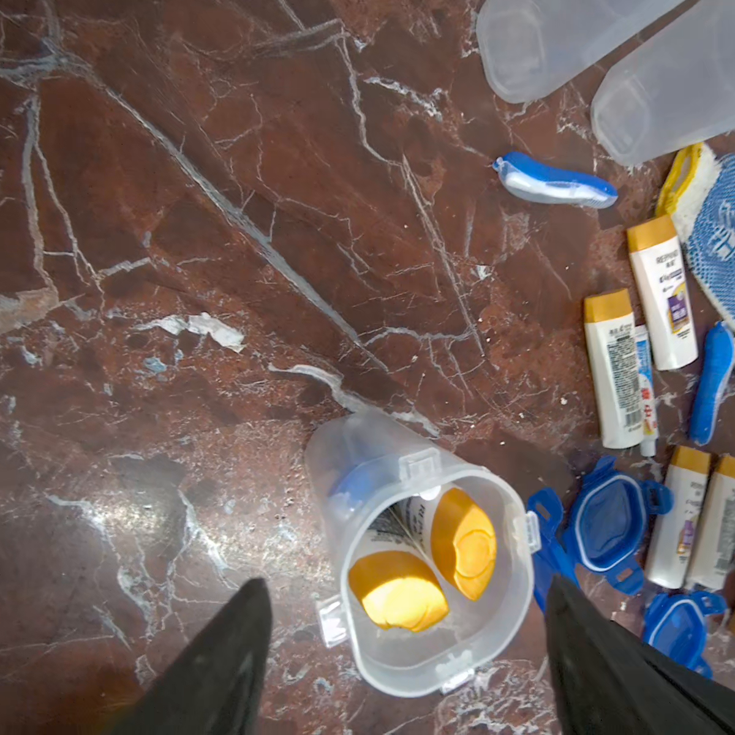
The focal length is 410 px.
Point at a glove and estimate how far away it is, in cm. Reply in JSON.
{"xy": [717, 197], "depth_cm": 37.6}
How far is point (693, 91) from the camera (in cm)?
25.6
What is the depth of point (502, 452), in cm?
32.3
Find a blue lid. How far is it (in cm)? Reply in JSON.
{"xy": [676, 616], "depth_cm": 40.8}
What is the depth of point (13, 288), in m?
0.207
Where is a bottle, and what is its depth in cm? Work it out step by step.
Pixel: (607, 307)
Edge pixels: (606, 293), (621, 448)
Size in pixels = √((621 - 606)² + (448 - 293)²) = 156 px
Actual size ≈ 11.8 cm
Depth = focal length · actual size / size in pixels = 410 · 11.8 / 156 = 31.0 cm
